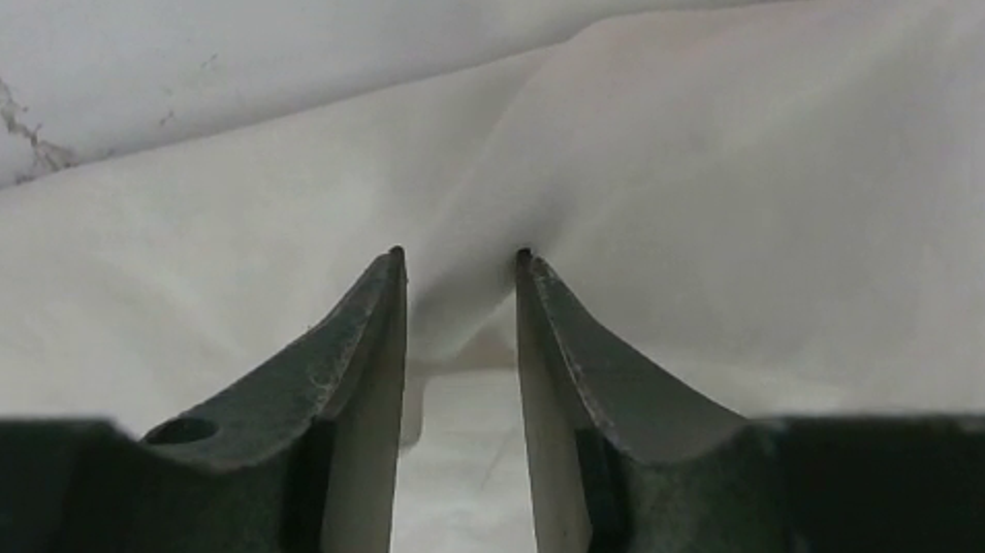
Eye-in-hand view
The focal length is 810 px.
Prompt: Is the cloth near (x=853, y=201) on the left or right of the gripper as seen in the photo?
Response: right

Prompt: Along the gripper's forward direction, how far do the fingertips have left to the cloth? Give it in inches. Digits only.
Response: 0.9

